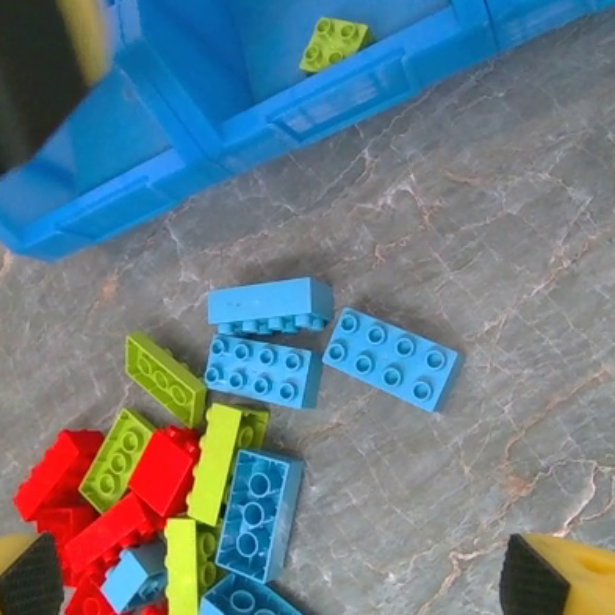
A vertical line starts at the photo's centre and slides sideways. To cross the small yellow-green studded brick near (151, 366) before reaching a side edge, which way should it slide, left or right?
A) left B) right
A

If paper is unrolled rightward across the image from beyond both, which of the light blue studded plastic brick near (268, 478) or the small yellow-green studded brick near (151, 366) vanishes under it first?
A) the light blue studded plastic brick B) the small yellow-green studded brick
B

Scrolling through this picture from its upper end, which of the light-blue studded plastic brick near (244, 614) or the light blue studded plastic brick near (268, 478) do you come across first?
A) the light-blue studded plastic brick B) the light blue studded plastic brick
B

